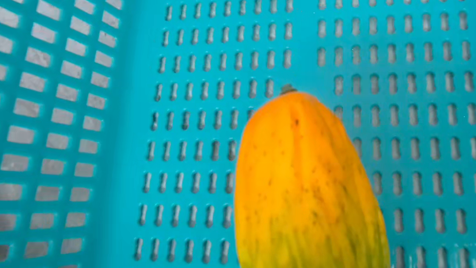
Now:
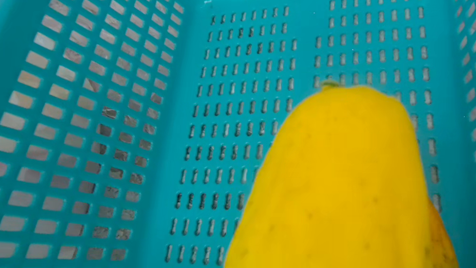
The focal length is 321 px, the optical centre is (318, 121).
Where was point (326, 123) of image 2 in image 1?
moved
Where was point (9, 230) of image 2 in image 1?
out of view
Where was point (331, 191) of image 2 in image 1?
moved
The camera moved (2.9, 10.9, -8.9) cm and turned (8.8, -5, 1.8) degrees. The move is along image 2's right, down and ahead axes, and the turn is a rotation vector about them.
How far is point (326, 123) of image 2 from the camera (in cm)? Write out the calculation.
Match in image 1: it moved, so can't triangulate
Depth ≈ 7.5 cm
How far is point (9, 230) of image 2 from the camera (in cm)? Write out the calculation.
Match in image 1: out of view, so can't triangulate
Depth ≈ 14.8 cm
